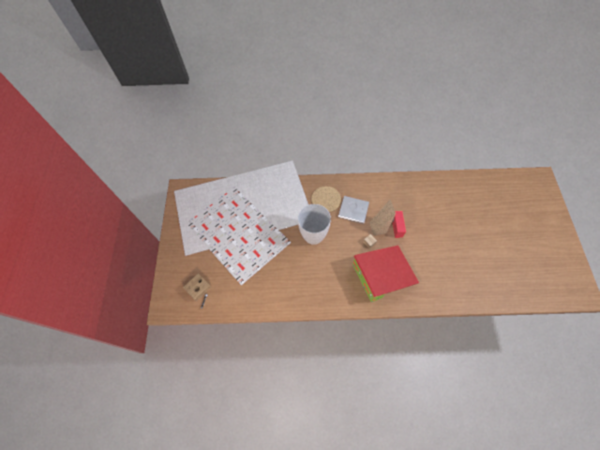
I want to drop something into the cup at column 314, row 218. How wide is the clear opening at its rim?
~95 millimeters
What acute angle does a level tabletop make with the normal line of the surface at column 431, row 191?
~90 degrees
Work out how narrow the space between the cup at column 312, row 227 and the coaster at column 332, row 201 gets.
~61 millimeters
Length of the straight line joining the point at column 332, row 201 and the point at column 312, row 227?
~122 millimeters
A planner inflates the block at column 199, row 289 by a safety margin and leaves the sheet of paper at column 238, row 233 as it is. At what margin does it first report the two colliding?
~72 millimeters
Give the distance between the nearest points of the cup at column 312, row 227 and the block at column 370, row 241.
~123 millimeters
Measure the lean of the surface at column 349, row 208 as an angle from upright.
~83 degrees
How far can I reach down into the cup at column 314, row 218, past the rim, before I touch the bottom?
~126 millimeters
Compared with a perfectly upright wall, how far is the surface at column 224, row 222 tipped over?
~90 degrees
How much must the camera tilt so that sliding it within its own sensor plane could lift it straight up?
~64 degrees
